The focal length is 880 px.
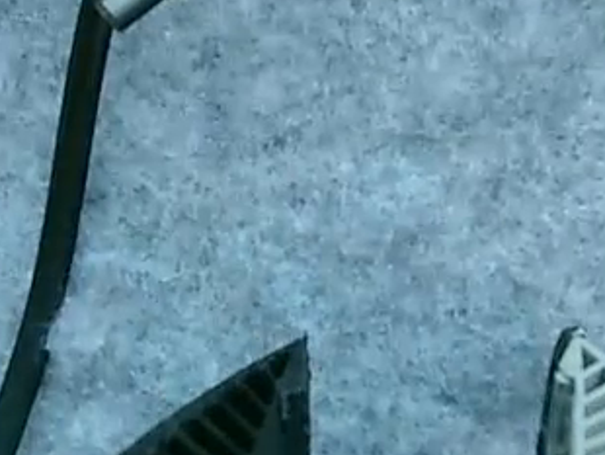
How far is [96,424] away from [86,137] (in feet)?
0.145

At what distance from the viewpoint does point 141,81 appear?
0.139m

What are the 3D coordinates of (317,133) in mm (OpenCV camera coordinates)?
(2, -14, 133)

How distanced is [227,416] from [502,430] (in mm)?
41

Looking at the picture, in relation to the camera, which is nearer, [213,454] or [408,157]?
[213,454]

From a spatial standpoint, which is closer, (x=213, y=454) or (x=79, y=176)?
(x=213, y=454)

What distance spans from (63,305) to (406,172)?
5.7 cm

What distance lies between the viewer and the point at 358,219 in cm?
13.1

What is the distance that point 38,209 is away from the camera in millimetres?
141

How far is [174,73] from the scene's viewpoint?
13.8 cm

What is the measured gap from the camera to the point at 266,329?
5.21 inches

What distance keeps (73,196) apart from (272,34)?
0.129 feet

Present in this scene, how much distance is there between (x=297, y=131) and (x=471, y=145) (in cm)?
2.6

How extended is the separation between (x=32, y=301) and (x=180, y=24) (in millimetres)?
49

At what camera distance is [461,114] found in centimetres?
12.9

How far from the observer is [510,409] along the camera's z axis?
0.408 feet

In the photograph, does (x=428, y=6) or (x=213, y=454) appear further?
(x=428, y=6)

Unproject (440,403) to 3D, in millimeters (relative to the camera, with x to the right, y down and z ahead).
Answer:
(20, 25, 126)

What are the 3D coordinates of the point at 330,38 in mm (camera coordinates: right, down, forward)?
(4, -29, 134)

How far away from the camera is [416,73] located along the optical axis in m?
0.130

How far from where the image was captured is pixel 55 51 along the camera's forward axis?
142mm
